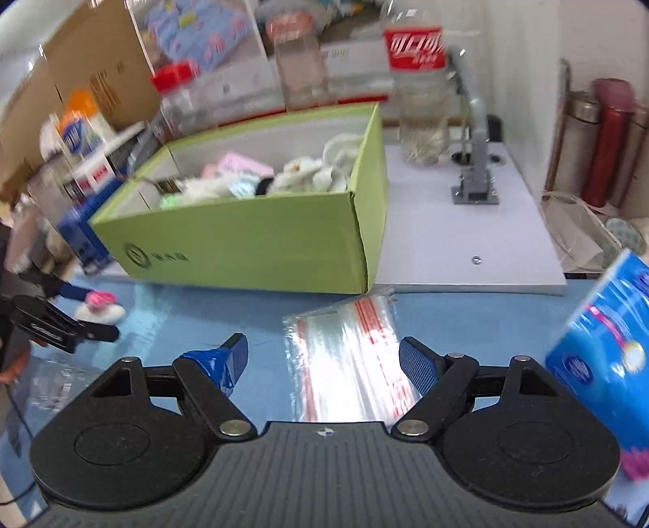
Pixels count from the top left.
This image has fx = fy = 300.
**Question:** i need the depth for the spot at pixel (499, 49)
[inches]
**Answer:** Its depth is about 10.3 inches.

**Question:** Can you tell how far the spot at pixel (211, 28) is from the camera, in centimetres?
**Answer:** The camera is 33.2 centimetres from the spot at pixel (211, 28).

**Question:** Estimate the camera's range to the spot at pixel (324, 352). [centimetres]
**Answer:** 21.0 centimetres or so.

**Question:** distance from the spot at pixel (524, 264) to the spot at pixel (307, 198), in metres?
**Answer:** Around 0.180 metres.

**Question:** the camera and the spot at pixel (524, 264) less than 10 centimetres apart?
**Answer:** No

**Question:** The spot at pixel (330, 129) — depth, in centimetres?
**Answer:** About 28.8 centimetres from the camera.

